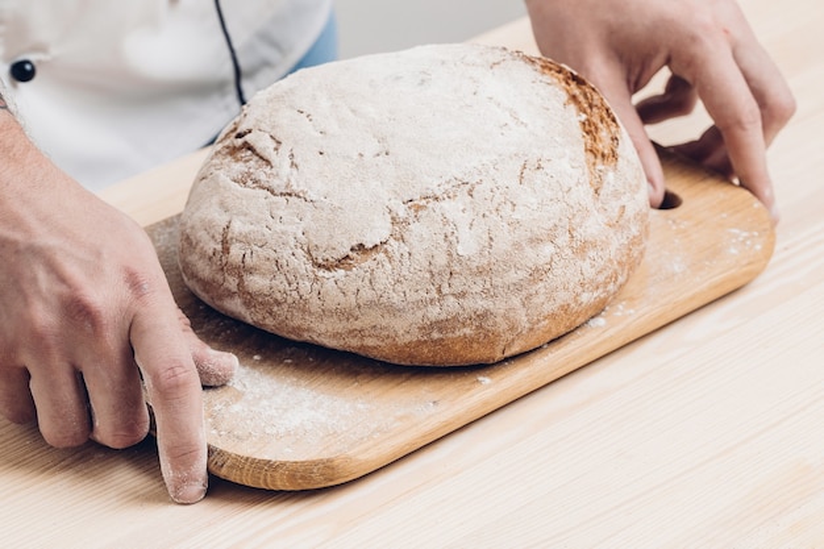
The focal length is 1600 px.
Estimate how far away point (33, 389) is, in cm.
81.1
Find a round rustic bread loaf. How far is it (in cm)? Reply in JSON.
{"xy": [420, 207], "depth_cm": 84.7}
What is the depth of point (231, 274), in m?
0.877
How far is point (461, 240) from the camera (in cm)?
84.3
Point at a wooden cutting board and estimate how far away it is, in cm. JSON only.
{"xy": [423, 407], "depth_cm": 84.1}
